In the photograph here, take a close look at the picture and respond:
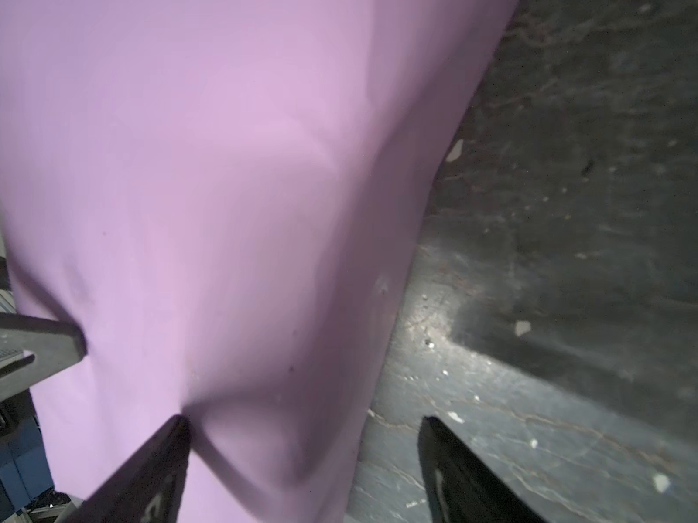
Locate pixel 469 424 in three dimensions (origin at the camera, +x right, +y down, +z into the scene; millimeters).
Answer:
(49, 64, 131)

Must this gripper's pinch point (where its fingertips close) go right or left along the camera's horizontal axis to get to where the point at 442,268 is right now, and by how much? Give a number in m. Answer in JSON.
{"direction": "right", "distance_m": 0.049}

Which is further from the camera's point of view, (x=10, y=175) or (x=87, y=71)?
(x=10, y=175)

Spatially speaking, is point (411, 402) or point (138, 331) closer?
point (138, 331)

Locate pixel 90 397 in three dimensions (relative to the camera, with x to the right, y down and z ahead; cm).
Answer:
(-11.6, 5.7, 11.6)

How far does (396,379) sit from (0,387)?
0.166 metres

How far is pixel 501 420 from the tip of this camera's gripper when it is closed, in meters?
0.080

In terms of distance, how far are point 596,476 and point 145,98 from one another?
17.7cm

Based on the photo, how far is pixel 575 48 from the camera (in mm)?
87

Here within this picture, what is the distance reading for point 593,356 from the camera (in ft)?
0.348

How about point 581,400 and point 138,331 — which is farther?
point 581,400

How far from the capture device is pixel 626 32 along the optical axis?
0.274 feet

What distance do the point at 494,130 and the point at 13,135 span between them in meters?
0.161

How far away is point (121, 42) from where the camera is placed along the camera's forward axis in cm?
5.9

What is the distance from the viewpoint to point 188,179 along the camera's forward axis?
6.0cm

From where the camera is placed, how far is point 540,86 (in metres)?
0.092

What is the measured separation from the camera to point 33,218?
94 mm

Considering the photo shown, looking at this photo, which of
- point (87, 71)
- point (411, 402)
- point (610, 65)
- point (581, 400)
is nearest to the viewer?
point (87, 71)

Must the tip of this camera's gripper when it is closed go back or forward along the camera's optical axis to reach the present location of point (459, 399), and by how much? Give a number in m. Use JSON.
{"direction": "forward", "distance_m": 0.036}

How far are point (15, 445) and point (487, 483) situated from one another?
36.05 inches

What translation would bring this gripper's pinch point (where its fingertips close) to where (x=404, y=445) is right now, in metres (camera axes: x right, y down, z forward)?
(0.041, 0.034, 0.055)

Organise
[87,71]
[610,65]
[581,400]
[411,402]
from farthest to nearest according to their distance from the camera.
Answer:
[411,402] → [581,400] → [610,65] → [87,71]

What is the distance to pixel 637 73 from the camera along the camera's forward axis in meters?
0.085

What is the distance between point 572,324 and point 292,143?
10.5 centimetres

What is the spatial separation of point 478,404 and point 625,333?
0.052m

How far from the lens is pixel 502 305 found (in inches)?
4.42

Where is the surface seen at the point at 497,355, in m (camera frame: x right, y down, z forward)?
(0.054, 0.033, 0.118)
